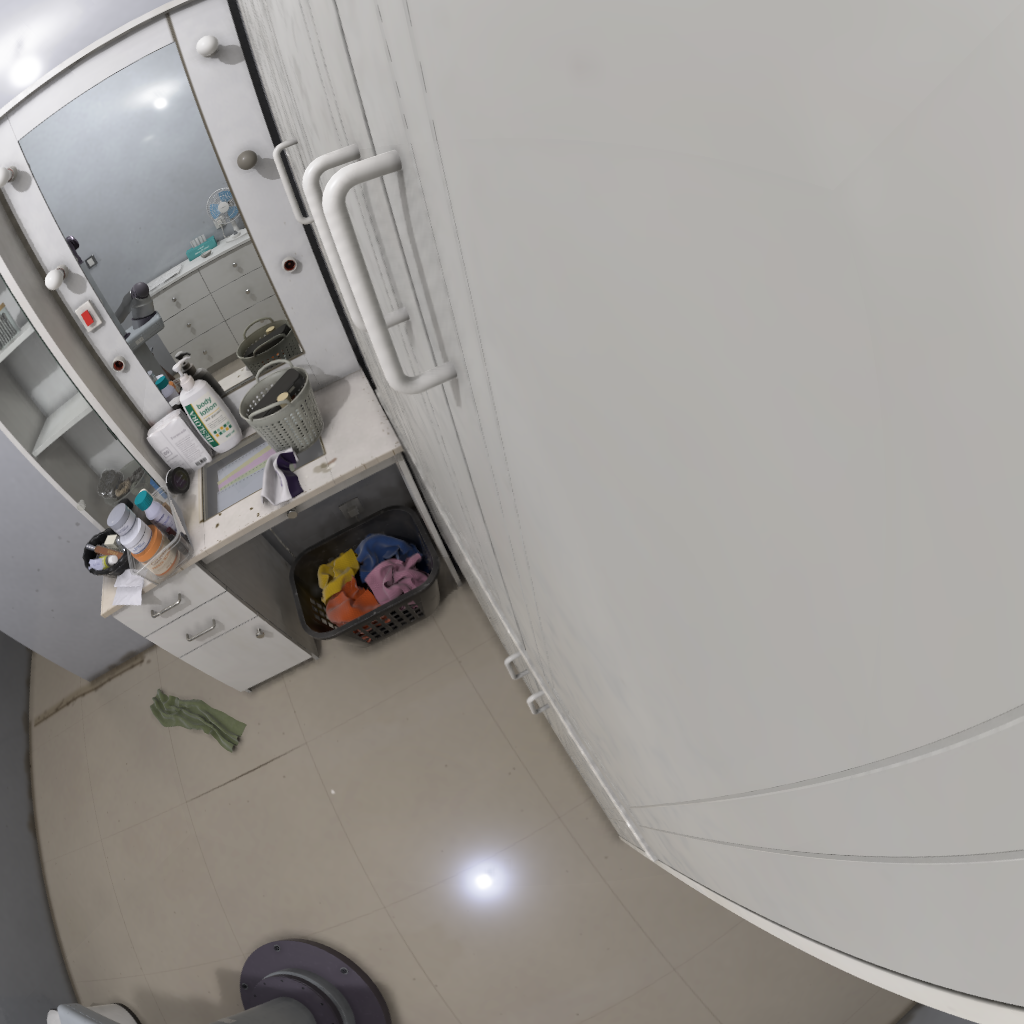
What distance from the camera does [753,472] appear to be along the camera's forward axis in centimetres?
7.6

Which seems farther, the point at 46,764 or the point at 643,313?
the point at 46,764

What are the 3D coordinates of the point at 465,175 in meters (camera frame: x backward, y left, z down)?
(-0.116, 0.014, -0.100)

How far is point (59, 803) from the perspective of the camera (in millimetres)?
1209

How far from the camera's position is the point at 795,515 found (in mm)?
70

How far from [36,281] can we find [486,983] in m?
2.163

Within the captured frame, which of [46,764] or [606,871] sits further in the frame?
[46,764]

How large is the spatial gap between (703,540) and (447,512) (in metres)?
0.757

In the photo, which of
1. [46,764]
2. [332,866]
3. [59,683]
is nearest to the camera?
[332,866]

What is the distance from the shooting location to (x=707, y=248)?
60mm

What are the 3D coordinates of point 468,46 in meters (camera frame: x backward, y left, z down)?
(-0.074, 0.010, -0.110)

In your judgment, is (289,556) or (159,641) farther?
(289,556)

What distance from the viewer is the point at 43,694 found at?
1.561 metres

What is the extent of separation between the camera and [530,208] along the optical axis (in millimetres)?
98

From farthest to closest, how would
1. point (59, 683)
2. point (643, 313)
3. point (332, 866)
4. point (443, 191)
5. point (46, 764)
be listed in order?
point (59, 683), point (46, 764), point (332, 866), point (443, 191), point (643, 313)

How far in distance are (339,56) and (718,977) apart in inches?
71.61

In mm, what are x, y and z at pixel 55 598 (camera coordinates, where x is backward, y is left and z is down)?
(-1240, 1801, 341)

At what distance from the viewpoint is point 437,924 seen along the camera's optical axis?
1.018m

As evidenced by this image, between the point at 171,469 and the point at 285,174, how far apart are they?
94.7 cm

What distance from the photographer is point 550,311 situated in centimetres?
11.8

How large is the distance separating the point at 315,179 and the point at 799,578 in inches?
11.40

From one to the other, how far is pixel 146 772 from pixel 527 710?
5.286 ft

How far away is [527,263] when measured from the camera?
11.5cm
